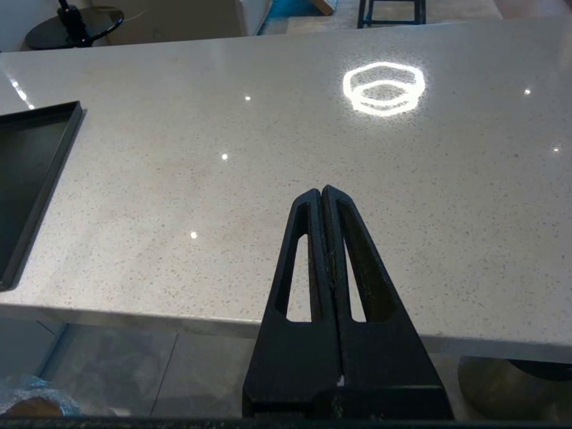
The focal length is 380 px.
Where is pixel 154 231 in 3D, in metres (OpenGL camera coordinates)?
(-0.148, -0.020, -0.433)

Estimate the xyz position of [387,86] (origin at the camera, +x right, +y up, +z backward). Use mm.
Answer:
(153, 193, -571)

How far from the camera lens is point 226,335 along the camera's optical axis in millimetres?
361

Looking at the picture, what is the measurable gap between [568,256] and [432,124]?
227 mm

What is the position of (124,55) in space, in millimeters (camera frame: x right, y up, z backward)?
(-323, 318, -766)

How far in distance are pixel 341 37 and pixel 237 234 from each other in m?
0.470

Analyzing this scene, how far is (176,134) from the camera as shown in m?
0.556

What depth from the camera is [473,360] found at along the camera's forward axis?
961 millimetres

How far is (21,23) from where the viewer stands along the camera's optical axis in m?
1.619

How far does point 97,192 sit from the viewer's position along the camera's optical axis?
49.1 centimetres

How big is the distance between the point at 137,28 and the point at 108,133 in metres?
1.932

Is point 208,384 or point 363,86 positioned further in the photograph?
point 208,384

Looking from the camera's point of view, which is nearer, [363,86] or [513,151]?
[513,151]

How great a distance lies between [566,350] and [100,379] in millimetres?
1231

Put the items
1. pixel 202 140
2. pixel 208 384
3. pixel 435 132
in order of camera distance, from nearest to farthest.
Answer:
pixel 435 132, pixel 202 140, pixel 208 384

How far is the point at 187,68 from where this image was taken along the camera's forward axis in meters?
0.690

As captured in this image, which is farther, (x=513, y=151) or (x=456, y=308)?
(x=513, y=151)

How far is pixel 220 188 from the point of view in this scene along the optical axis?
18.37 inches

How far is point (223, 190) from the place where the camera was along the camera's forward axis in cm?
46.2

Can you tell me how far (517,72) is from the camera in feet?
1.805

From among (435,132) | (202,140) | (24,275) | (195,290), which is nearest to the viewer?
(195,290)

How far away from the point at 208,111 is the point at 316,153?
0.203m

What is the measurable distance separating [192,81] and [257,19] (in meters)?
1.853
